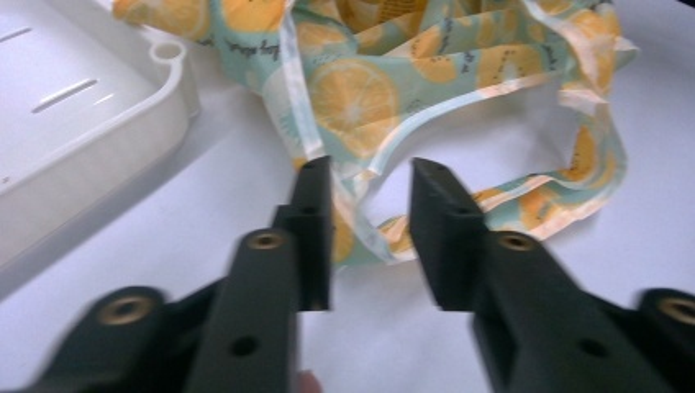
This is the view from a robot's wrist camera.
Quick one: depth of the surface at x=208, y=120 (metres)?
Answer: 0.203 m
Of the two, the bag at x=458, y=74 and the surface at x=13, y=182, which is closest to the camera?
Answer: the surface at x=13, y=182
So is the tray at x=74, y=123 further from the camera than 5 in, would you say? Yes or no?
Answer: yes
